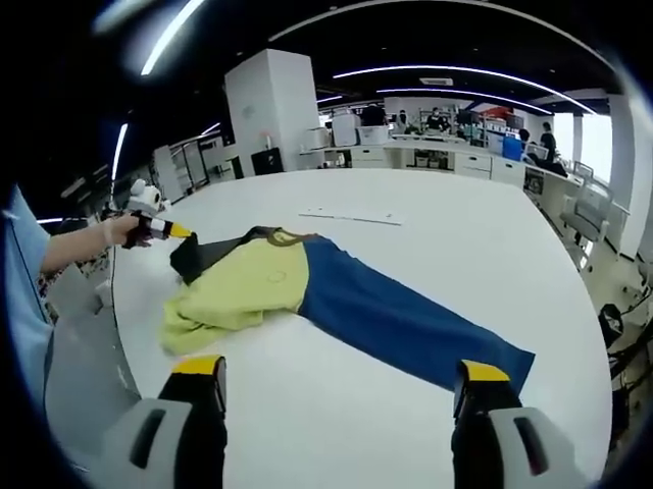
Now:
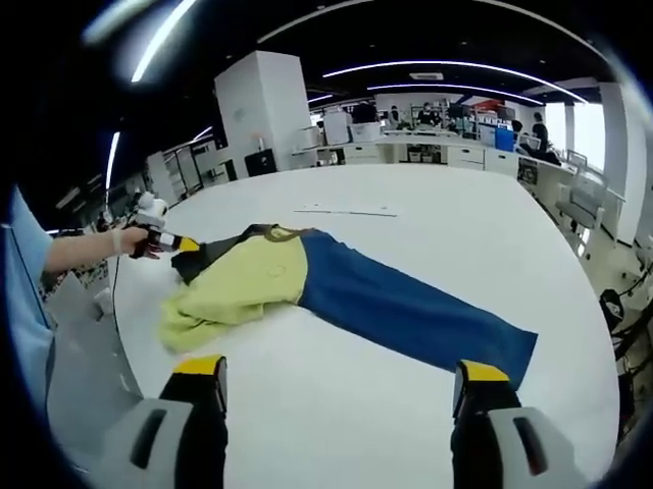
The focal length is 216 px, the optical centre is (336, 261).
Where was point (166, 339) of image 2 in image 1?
[165, 341]
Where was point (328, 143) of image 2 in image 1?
[335, 144]
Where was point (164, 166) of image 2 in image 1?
[171, 160]
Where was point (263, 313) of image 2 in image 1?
[263, 320]
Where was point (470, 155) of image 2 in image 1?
[477, 162]
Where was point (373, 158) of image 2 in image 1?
[380, 162]
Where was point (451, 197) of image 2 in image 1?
[457, 207]
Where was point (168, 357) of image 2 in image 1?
[167, 358]
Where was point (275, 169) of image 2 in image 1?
[282, 169]
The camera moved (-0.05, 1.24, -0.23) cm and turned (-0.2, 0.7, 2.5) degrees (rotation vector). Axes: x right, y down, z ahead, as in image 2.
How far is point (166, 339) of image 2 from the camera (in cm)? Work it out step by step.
Match in image 1: (165, 341)
Lens distortion: too large to triangulate
Estimated depth: about 23.0 cm
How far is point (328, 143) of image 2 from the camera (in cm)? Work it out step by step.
Match in image 1: (335, 144)
Lens distortion: too large to triangulate
Estimated depth: about 231.6 cm
